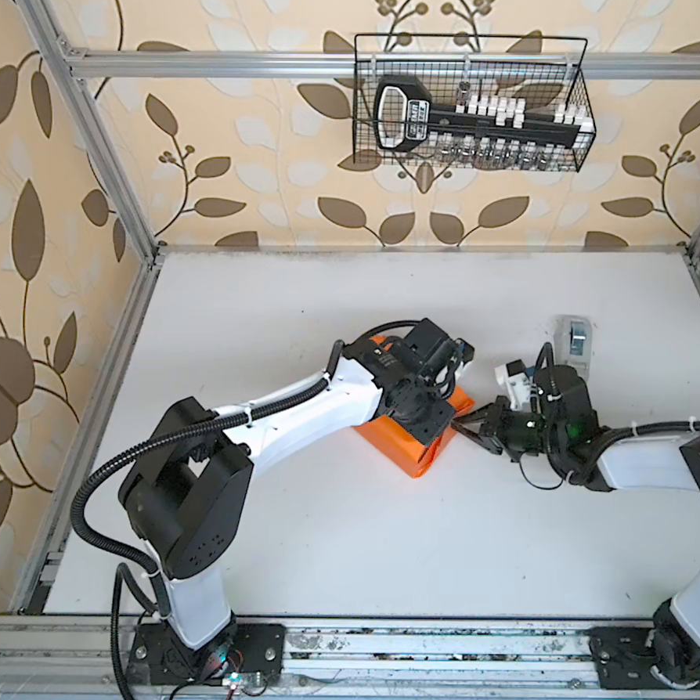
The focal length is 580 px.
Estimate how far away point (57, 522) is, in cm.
91.9
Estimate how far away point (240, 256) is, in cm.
122.2
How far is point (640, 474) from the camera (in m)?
0.635
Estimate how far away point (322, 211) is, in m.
1.188
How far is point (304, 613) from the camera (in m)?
0.796
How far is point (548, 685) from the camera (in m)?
0.743
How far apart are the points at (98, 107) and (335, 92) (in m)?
0.422
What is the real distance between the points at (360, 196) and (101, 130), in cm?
48.5
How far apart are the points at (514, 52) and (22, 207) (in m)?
0.797
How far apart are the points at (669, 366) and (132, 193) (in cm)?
108.1
